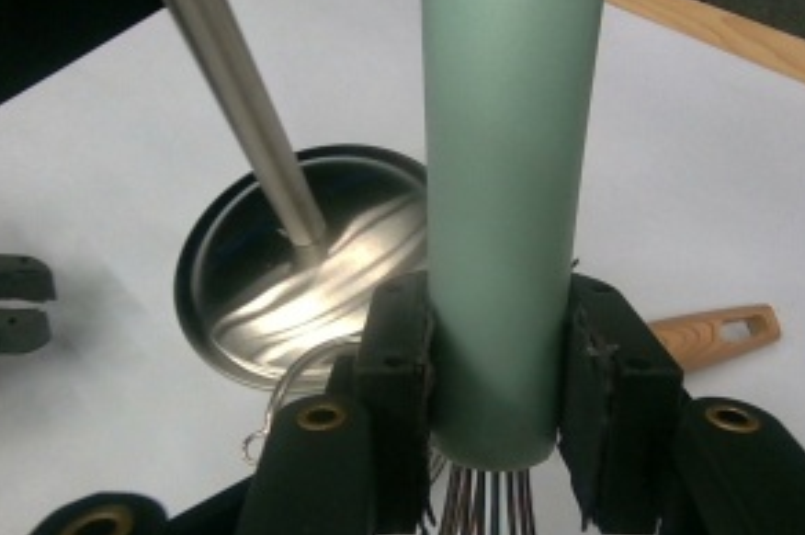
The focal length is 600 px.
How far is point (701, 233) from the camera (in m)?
0.281
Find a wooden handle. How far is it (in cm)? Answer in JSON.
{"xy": [707, 337], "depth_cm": 23.9}
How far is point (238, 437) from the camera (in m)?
0.255
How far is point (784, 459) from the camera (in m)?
0.063
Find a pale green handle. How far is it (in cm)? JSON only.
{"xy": [511, 15], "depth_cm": 7.2}
